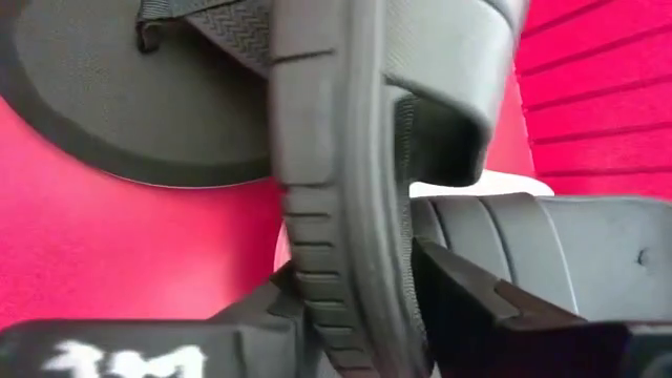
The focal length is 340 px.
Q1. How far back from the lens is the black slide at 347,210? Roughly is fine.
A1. Looks like 6 cm.

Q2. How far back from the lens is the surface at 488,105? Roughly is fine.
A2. Looks like 7 cm.

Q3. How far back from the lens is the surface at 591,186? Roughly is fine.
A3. Looks like 29 cm.

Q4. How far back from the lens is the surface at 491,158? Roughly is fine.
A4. Looks like 30 cm.

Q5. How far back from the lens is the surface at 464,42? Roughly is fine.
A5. Looks like 7 cm.

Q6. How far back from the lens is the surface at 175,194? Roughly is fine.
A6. Looks like 17 cm.

